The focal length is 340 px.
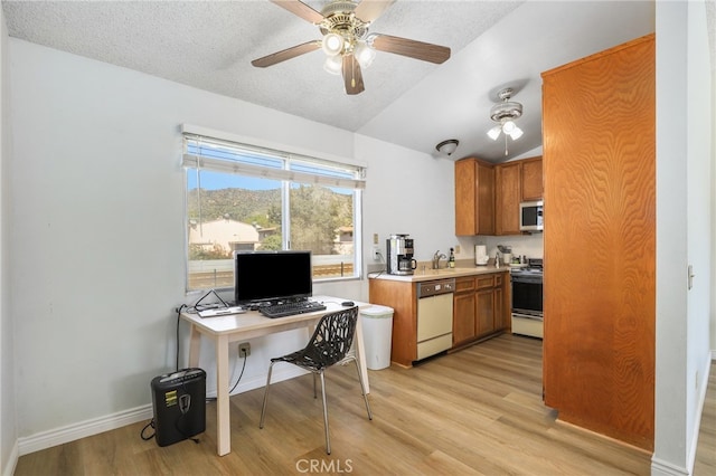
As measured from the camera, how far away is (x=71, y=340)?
82.1 inches

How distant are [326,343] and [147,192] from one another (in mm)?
1622

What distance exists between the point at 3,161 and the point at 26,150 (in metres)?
0.26

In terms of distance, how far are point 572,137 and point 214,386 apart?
3.12 meters

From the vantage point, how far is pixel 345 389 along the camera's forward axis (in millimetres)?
2791

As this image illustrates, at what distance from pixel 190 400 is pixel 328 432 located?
86 cm

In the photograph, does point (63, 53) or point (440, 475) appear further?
point (63, 53)

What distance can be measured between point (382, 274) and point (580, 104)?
7.48ft

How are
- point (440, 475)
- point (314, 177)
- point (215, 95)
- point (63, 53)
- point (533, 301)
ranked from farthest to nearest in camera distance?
point (533, 301) → point (314, 177) → point (215, 95) → point (63, 53) → point (440, 475)

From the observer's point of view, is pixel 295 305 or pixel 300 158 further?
pixel 300 158

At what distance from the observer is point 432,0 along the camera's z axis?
218 cm

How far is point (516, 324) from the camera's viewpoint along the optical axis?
4.31 meters

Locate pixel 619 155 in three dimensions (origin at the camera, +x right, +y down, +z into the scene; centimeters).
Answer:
(154, -48, 199)

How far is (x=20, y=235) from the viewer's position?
6.37 ft

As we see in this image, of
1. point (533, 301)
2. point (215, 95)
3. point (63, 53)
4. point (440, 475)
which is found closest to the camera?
point (440, 475)

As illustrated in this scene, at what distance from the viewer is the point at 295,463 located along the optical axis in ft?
6.09

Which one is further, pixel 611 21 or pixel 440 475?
pixel 611 21

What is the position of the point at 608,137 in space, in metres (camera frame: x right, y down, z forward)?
(1.50, -0.60, 2.03)

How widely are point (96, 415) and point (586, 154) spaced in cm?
352

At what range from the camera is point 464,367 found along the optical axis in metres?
3.29

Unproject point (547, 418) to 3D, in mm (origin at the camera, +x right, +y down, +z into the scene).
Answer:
(1287, 1226, 2289)

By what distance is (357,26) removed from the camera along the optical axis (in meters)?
1.80

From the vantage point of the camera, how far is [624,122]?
1.97 meters
